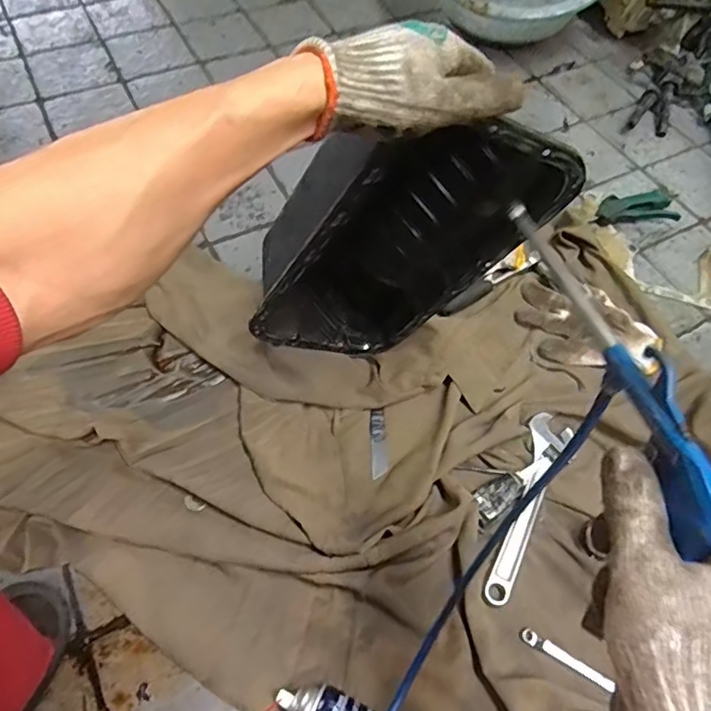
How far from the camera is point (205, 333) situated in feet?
2.54

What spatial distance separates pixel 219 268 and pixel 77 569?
440 millimetres

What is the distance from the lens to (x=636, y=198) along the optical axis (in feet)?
2.94

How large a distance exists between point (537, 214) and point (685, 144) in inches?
26.83

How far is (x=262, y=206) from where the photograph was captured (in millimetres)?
929

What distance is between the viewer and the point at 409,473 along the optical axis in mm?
661

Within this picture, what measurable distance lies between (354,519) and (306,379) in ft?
0.61

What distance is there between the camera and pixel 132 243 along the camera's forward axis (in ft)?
1.00

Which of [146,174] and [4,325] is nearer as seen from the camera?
[4,325]

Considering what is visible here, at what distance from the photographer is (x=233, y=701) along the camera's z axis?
1.795 ft

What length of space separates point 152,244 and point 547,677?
55.7cm

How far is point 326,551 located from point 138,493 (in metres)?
0.23

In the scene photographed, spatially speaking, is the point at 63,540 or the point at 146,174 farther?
the point at 63,540

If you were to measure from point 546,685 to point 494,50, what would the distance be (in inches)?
43.52

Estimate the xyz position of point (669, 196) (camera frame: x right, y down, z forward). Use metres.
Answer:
(0.511, -0.259, 0.893)

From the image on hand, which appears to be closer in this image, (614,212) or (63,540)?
(63,540)

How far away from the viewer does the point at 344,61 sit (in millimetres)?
345

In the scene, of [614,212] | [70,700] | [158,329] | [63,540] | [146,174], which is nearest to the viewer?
[146,174]

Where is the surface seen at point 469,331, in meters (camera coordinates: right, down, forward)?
(0.160, -0.033, 0.766)

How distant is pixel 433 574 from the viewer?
0.61m

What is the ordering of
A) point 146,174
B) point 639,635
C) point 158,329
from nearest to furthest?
point 639,635, point 146,174, point 158,329

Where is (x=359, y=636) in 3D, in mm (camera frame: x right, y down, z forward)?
(4, 298, 581)

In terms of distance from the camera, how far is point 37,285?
0.911 ft
